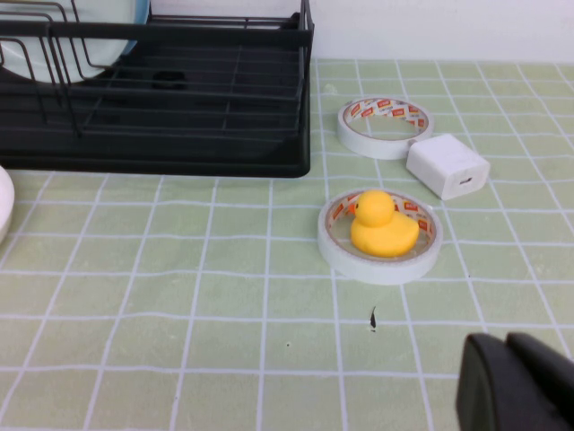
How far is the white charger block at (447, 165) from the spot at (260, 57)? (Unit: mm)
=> 279 mm.
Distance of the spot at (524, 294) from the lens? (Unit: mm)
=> 392 mm.
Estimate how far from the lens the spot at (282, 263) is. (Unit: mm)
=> 409 mm.
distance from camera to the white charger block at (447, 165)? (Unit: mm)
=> 457 mm.
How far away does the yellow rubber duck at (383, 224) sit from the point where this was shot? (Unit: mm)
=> 407 mm.
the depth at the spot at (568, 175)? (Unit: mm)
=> 502 mm.
